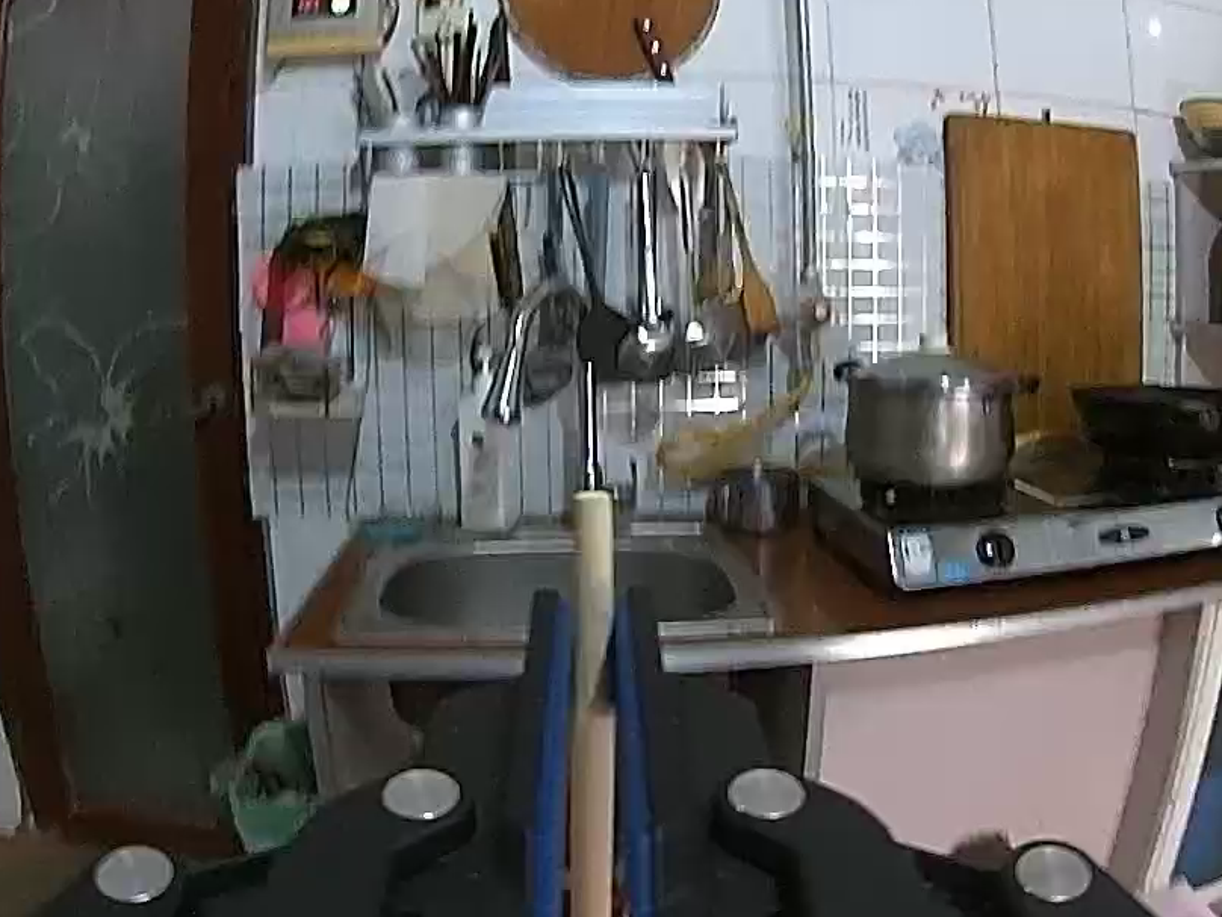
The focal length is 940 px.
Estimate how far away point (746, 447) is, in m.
1.520
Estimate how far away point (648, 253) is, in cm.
145.4
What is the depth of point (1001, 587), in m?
1.094
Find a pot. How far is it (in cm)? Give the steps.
Location: (930, 418)
Opposite edges: (937, 351), (937, 488)
Size in pixels = 488 - 351 = 137 px
True size ≈ 18.3 cm
Depth = focal length × true size / size in pixels = 940 × 18.3 / 137 = 125.6 cm
